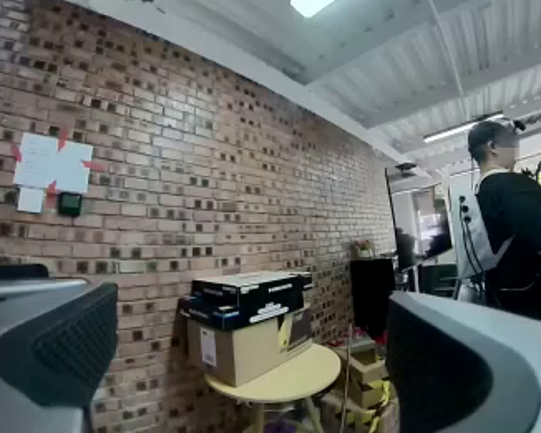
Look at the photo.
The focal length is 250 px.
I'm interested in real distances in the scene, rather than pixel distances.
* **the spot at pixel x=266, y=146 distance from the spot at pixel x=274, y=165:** 0.14 m
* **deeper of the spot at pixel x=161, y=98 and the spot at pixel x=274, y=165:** the spot at pixel x=274, y=165
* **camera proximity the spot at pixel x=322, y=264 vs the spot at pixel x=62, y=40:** the spot at pixel x=62, y=40
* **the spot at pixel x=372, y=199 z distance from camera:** 2.89 m
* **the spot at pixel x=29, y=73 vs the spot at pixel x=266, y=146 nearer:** the spot at pixel x=29, y=73
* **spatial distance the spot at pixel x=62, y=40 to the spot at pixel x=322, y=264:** 2.18 m
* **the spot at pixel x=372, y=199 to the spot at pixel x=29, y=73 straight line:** 3.17 m
